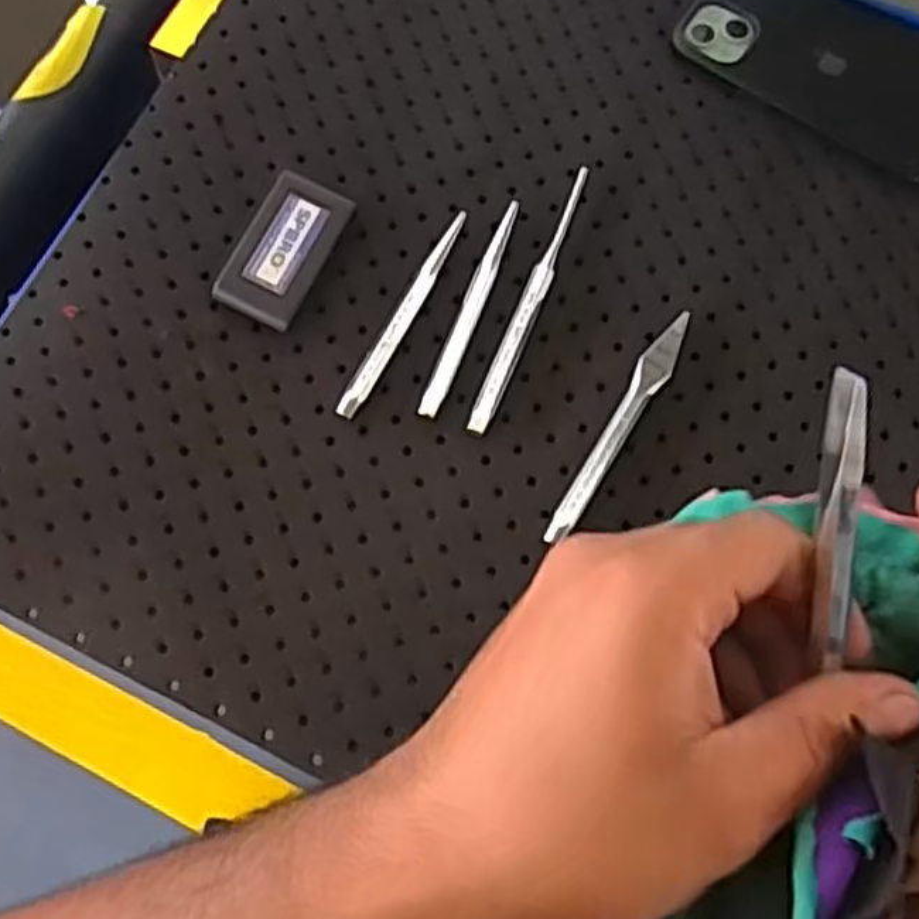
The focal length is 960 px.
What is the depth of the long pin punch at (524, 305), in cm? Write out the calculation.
Opposite edges: (588, 169), (472, 434)
Real span ≈ 13.8 cm
Apparent span = sqrt((588 - 472)^2 + (434 - 169)^2) = 289 px
Depth = focal length * real span / apparent span = 960 * 13.8 / 289 = 45.8 cm
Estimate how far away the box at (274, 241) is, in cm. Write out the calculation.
Opposite edges: (319, 184), (244, 315)
Real span ≈ 7.2 cm
Apparent span = sqrt((319 - 244)^2 + (315 - 184)^2) = 151 px
Depth = focal length * real span / apparent span = 960 * 7.2 / 151 = 45.8 cm
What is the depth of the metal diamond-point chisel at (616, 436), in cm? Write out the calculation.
Opposite edges: (686, 309), (560, 538)
Real span ≈ 11.9 cm
Apparent span = sqrt((686 - 560)^2 + (538 - 309)^2) = 261 px
Depth = focal length * real span / apparent span = 960 * 11.9 / 261 = 43.8 cm
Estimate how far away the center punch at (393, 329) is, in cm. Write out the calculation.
Opposite edges: (465, 212), (341, 418)
Real span ≈ 11.4 cm
Apparent span = sqrt((465 - 341)^2 + (418 - 212)^2) = 240 px
Depth = focal length * real span / apparent span = 960 * 11.4 / 240 = 45.6 cm
